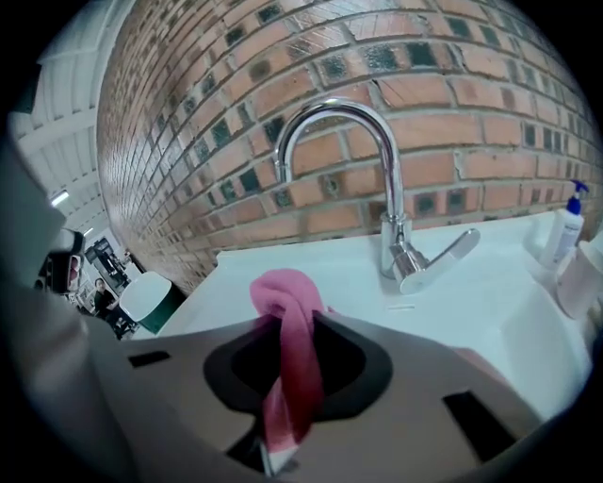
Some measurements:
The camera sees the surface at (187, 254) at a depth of 59.6 centimeters.
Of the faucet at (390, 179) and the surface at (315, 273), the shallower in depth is the faucet at (390, 179).
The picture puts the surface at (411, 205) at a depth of 20.9 centimeters.
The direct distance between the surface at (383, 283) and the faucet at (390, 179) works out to 16.6 centimeters.
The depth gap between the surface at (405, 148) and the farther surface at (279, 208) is 12.9 centimeters.
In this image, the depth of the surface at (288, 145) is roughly 13.9 centimeters.
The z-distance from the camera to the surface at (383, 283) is 21.5 centimeters.
